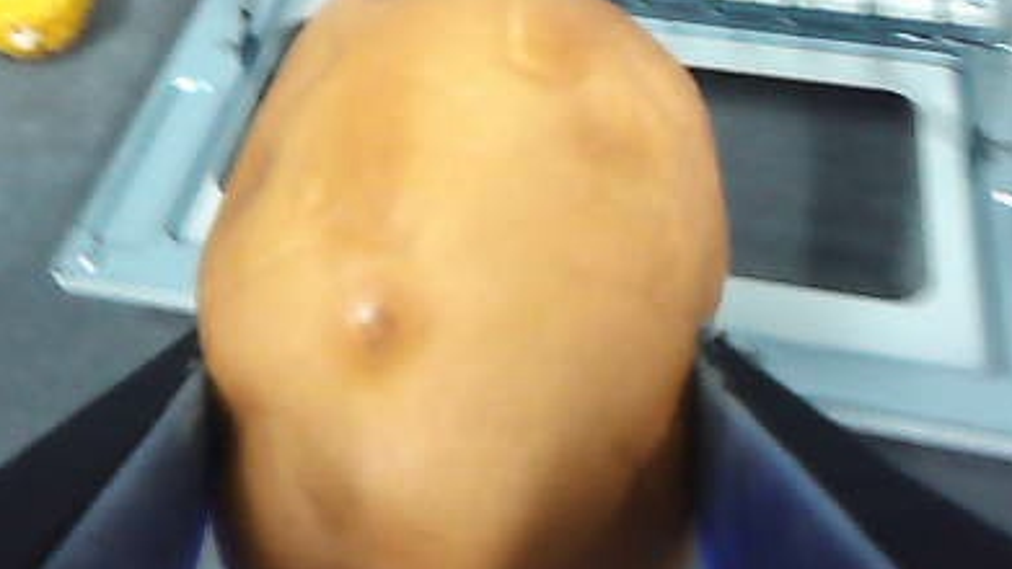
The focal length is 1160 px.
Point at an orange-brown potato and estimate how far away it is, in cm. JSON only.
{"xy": [464, 265], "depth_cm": 10.5}
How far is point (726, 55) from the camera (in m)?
0.421
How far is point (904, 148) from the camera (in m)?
0.426
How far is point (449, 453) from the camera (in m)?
0.102
